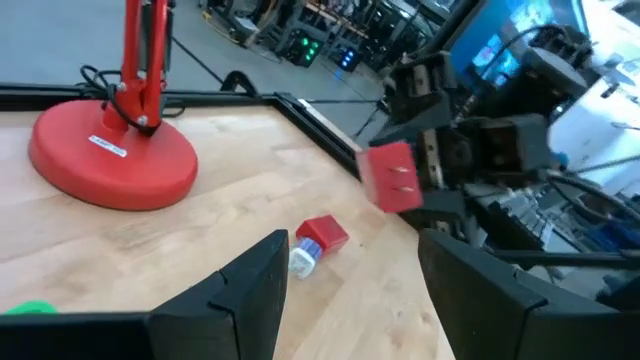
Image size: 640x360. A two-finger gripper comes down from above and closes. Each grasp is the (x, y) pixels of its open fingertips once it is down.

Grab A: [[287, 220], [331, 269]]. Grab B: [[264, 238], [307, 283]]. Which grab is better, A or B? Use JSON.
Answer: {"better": "A", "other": "off_balance"}

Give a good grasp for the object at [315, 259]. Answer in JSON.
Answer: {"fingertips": [[290, 225], [329, 265]]}

